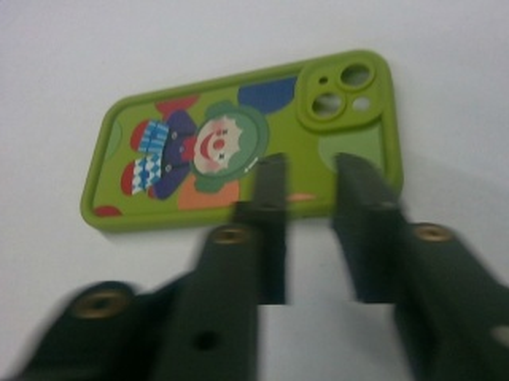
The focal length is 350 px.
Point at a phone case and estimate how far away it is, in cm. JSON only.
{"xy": [186, 135], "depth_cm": 17.0}
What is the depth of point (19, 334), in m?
0.166
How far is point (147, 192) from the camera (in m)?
0.163
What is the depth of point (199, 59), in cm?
20.3
